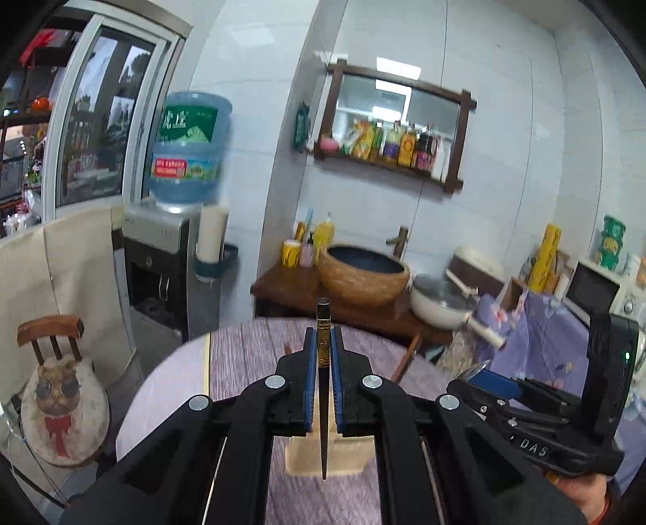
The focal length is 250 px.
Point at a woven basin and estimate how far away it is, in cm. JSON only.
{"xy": [363, 274], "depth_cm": 84.6}
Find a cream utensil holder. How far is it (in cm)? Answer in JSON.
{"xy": [307, 456], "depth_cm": 26.8}
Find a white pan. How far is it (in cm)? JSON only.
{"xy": [440, 303], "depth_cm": 79.9}
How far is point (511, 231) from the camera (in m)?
1.067
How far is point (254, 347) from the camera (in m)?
0.584
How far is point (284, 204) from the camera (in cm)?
105.2
